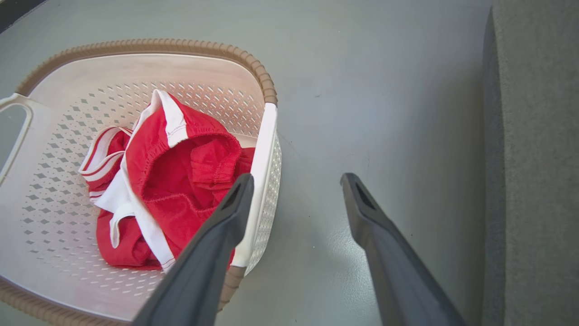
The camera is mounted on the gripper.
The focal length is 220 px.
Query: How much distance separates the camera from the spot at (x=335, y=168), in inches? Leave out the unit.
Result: 12.8
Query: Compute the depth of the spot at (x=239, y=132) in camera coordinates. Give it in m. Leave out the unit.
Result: 0.301
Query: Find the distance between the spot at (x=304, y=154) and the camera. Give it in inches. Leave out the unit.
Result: 13.1
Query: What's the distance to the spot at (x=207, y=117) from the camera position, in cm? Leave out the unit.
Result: 25.5
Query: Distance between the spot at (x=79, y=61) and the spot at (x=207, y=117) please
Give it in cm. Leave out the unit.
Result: 14.8
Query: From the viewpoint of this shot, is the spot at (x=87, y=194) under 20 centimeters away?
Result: no
